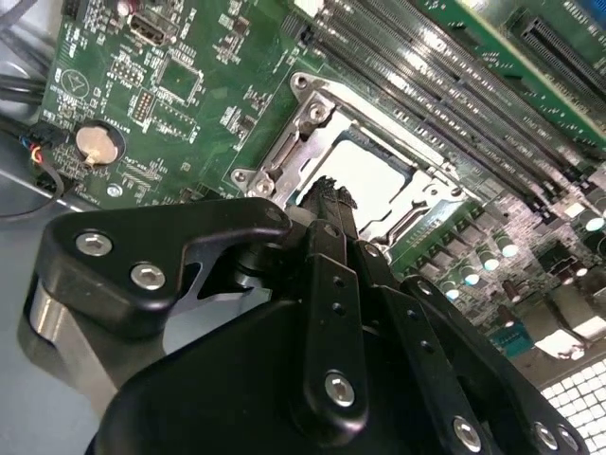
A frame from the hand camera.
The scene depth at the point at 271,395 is 0.063 metres.
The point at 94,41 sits 0.158 metres from the camera.
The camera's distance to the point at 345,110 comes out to 0.165 metres.
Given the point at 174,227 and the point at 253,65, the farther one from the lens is the point at 253,65.
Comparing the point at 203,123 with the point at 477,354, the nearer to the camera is the point at 477,354.
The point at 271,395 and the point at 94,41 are 0.165 metres apart.
